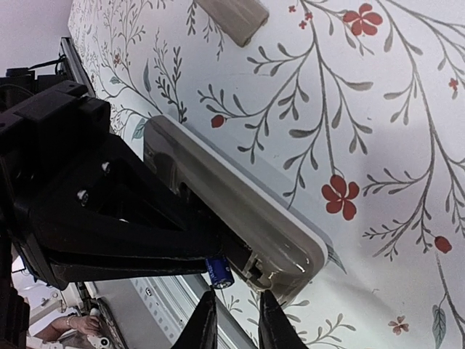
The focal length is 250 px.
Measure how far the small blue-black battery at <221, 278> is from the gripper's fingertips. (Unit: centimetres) 1.2 cm.
